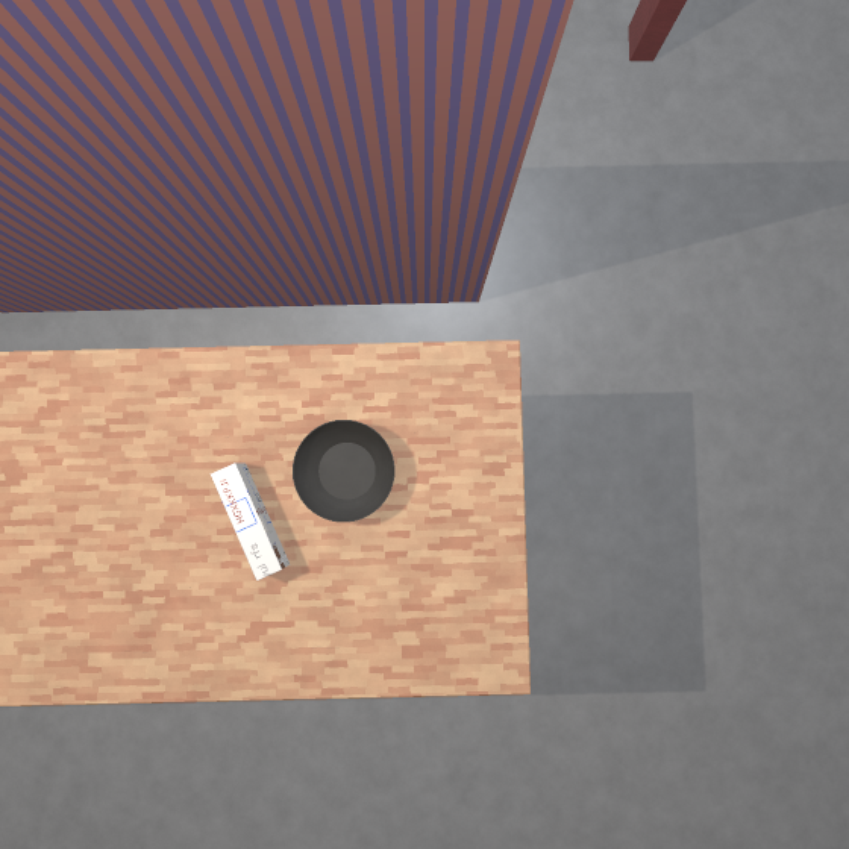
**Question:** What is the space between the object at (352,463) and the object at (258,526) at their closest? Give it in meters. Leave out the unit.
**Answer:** 0.059

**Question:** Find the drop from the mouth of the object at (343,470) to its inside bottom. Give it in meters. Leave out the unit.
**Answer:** 0.048

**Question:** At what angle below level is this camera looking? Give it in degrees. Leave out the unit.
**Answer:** 86

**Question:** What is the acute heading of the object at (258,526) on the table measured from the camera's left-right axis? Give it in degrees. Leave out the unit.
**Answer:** 66

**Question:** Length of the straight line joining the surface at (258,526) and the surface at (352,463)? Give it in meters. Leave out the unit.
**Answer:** 0.160

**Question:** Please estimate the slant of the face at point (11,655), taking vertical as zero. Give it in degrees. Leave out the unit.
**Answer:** 90

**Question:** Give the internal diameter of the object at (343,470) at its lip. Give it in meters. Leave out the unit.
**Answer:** 0.139

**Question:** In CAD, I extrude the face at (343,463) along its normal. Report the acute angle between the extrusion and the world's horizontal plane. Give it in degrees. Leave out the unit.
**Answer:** 90

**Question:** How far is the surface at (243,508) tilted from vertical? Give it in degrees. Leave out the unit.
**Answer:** 89

